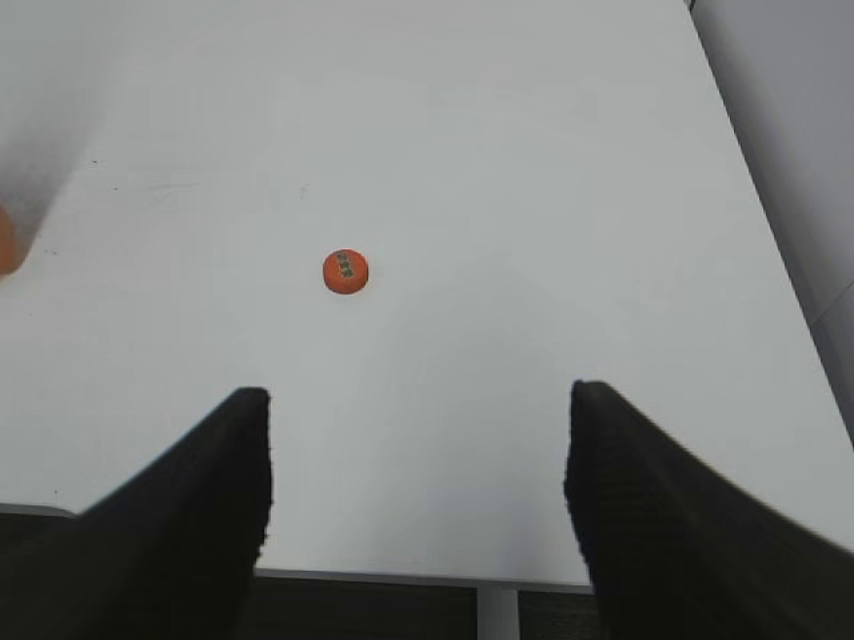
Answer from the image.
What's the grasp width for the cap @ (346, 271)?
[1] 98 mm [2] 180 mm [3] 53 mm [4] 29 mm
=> [4] 29 mm
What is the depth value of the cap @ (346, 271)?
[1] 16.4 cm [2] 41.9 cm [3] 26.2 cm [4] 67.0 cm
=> [2] 41.9 cm
